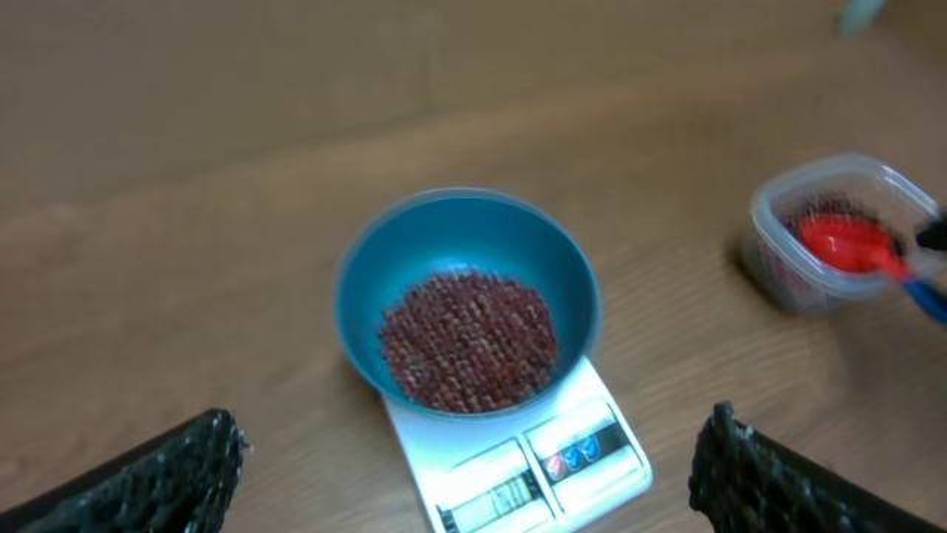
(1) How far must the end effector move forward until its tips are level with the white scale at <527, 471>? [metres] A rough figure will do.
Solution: roughly 0.16 m
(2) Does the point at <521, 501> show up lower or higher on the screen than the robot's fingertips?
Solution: lower
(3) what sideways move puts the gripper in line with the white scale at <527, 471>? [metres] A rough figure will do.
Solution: right 0.04 m
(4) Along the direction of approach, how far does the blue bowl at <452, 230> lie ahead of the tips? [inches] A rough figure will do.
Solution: roughly 11 in
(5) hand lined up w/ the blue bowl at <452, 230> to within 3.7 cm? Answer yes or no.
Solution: no
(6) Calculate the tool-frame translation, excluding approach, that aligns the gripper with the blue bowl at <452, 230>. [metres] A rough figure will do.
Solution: left 0.02 m; down 0.06 m
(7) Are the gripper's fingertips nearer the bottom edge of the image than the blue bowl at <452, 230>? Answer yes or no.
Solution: yes
